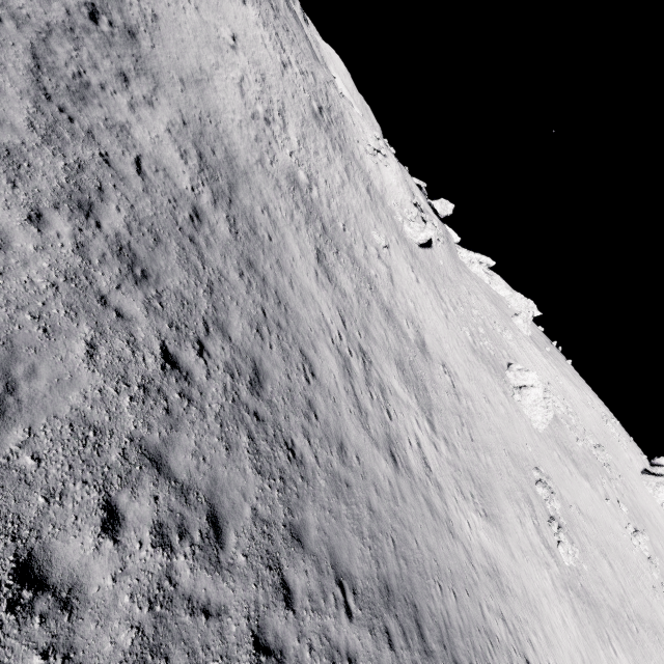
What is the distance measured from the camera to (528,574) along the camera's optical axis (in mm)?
19109

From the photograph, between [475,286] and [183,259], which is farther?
[475,286]

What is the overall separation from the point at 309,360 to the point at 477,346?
27.1 m

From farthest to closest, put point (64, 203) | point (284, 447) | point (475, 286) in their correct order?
point (475, 286)
point (284, 447)
point (64, 203)

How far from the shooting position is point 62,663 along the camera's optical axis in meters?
4.02

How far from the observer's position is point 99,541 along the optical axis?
4891 mm

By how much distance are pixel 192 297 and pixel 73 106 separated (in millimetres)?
5833

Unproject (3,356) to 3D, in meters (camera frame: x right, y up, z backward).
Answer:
(-4.97, -0.37, -5.03)

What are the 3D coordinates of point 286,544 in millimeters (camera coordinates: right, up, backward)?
(-1042, -4898, -7664)

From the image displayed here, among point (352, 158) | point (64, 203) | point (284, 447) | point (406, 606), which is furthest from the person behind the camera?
point (352, 158)

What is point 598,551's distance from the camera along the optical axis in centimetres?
2717

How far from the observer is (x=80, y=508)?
4895 millimetres

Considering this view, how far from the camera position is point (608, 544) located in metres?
29.1

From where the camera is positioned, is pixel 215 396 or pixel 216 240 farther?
pixel 216 240

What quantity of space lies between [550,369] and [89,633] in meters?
54.8

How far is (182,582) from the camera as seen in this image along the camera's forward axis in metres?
5.52

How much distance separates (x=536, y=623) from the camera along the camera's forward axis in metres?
17.2

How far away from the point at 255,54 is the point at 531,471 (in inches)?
1485

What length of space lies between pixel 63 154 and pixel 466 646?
766 inches

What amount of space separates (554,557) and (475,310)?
25.7 meters

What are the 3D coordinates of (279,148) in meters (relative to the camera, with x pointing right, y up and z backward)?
(-3.27, 11.44, -20.73)

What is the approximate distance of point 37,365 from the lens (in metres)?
5.34

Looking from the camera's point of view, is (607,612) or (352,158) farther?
(352,158)
